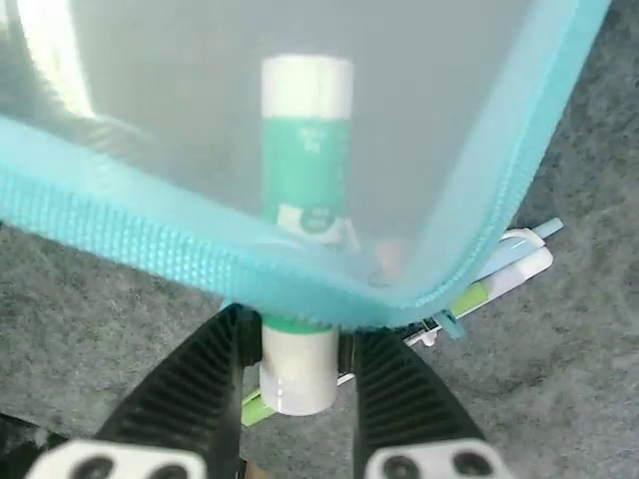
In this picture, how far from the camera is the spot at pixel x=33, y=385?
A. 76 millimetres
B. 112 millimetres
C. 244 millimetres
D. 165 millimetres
C
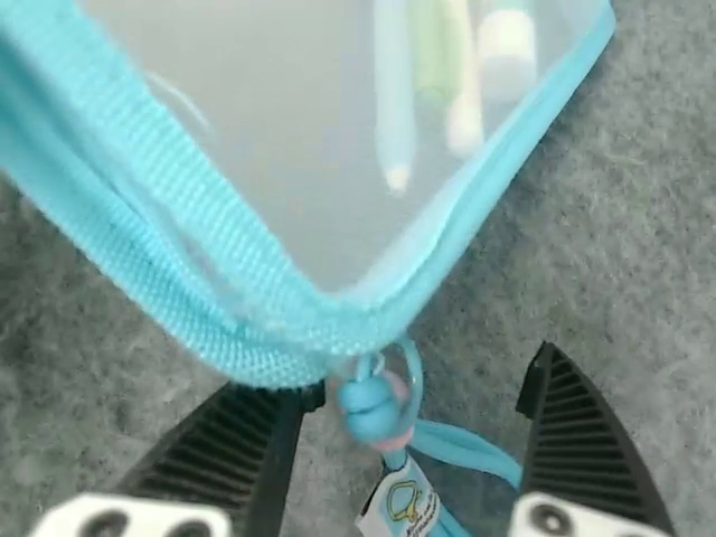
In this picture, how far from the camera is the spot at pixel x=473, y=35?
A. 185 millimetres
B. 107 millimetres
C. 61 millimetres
A
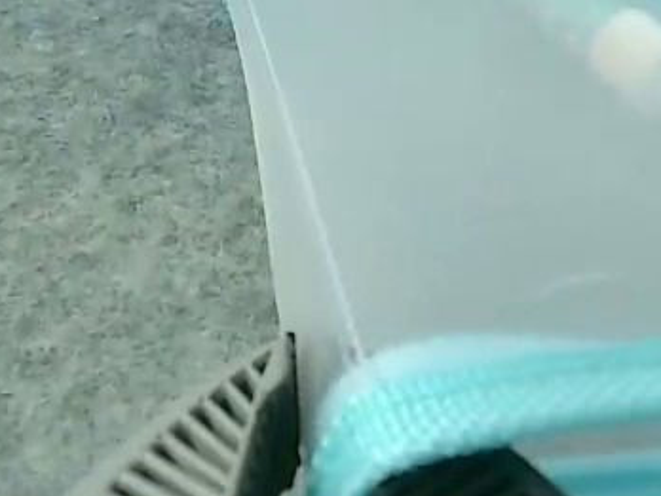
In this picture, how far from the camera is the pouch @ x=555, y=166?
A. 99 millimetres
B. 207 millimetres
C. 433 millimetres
B
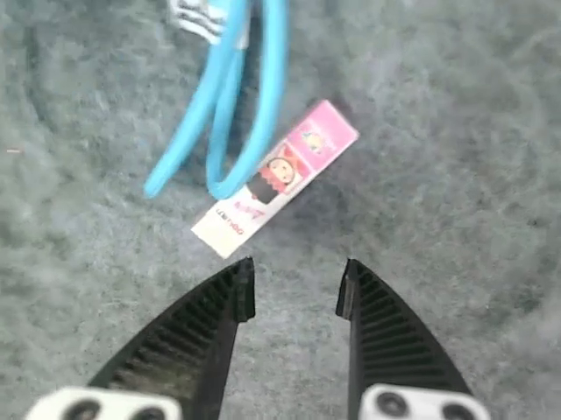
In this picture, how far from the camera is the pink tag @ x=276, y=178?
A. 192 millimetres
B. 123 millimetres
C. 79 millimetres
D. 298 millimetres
B
